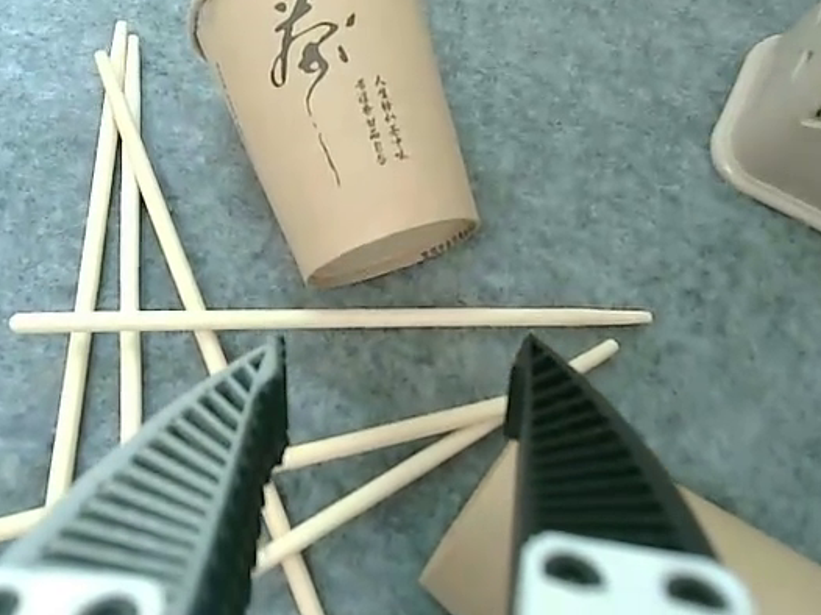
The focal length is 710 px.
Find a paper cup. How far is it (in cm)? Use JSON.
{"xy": [308, 22], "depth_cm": 16.0}
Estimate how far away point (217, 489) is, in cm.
9.1
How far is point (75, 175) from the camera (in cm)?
19.2
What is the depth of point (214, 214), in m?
0.196
